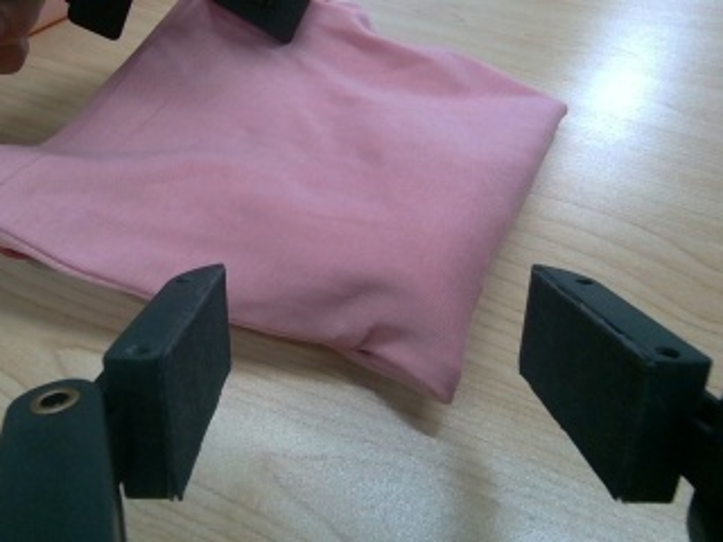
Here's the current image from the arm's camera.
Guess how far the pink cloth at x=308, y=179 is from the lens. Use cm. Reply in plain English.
Looking through the camera, the pink cloth at x=308, y=179 is about 15.6 cm away.
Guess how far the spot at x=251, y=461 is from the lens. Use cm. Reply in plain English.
Looking through the camera, the spot at x=251, y=461 is about 12.0 cm away.
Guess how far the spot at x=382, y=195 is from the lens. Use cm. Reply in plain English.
Looking through the camera, the spot at x=382, y=195 is about 15.2 cm away.
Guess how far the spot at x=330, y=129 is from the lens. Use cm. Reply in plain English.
Looking through the camera, the spot at x=330, y=129 is about 17.9 cm away.
